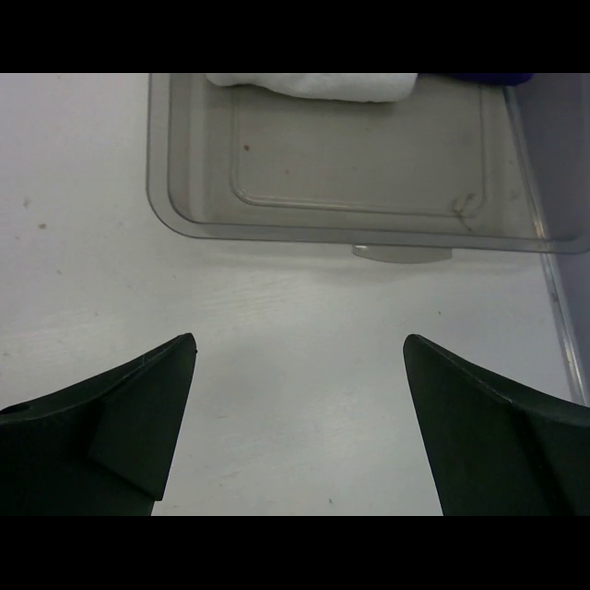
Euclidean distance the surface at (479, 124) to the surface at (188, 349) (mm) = 456
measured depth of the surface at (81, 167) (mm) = 360
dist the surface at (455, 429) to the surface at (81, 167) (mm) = 407
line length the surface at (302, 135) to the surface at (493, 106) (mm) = 244
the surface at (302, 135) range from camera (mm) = 398
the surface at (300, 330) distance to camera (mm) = 382
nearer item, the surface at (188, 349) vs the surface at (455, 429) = surface at (455, 429)
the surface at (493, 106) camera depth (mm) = 440
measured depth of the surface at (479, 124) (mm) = 435
